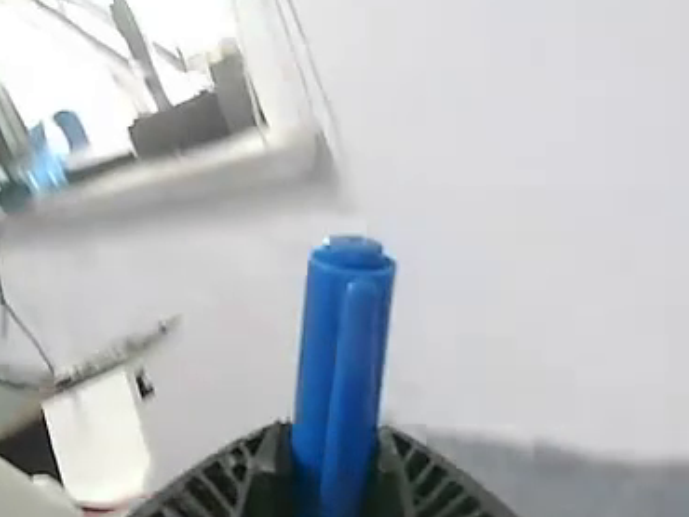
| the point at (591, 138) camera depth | 51.4 centimetres |
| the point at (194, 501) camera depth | 10.5 centimetres |
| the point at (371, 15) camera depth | 60.5 centimetres |
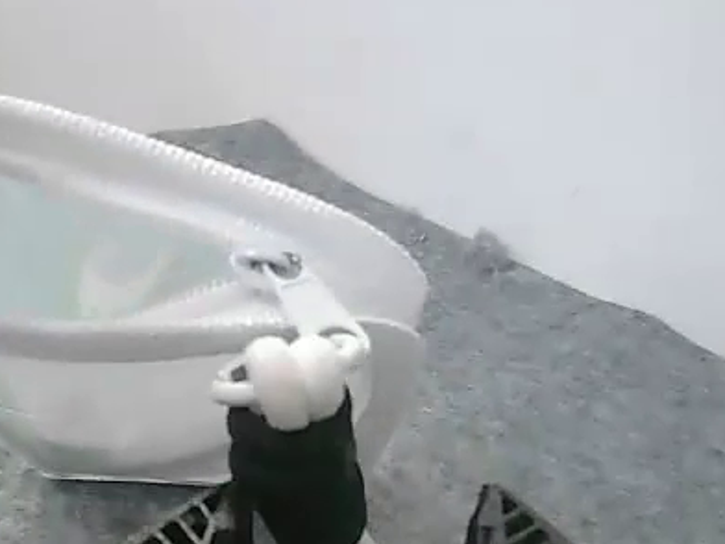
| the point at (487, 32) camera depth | 46.8 centimetres |
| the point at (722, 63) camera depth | 38.4 centimetres |
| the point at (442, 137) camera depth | 50.5 centimetres |
